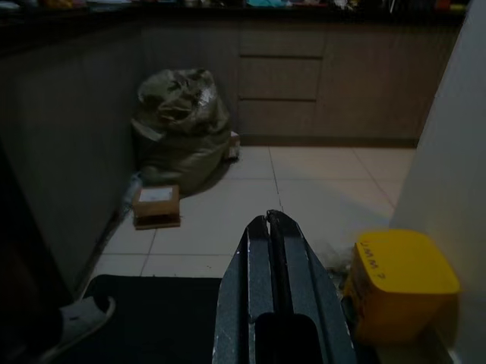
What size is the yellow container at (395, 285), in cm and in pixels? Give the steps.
True size: about 33.3 cm
Edge pixels: (344, 291), (456, 279)
Size in pixels = sqrt((456 - 344)^2 + (291 - 279)^2) = 113 px
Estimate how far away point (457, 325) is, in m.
0.795
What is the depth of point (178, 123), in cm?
134.1
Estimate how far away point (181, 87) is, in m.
1.393
